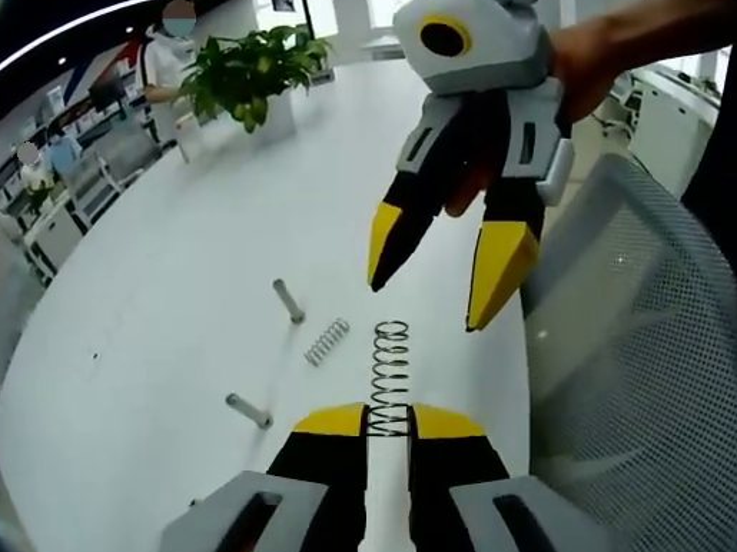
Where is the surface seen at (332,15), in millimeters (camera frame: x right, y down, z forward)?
(-762, -4612, 3874)

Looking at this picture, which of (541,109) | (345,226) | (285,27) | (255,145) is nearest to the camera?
(541,109)

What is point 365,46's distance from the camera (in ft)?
8.681

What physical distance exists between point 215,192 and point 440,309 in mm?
537

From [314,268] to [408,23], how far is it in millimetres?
291

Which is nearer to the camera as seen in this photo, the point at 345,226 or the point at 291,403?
the point at 291,403

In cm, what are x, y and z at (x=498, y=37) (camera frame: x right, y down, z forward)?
(5.6, -10.8, 9.6)

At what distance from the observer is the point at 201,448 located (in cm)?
22.9

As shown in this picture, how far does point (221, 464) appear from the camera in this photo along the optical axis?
0.217 m

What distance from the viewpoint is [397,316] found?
0.975 ft

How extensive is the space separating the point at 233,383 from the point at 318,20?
603.6cm

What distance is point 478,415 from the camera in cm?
21.6

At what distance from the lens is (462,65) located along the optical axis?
0.122m

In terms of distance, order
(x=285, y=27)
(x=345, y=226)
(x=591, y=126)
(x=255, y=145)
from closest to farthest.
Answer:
(x=345, y=226) → (x=285, y=27) → (x=255, y=145) → (x=591, y=126)

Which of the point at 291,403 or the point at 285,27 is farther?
the point at 285,27

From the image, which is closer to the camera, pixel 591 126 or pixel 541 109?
pixel 541 109

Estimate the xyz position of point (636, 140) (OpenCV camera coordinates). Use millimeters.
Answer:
(2255, -1151, 1620)

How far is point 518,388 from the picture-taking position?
8.76 inches

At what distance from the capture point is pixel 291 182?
52.9 cm

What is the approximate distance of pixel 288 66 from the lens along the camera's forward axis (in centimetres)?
56.4

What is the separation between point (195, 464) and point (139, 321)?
254 millimetres

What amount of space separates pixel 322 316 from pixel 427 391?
0.436ft

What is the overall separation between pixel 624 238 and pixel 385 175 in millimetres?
378
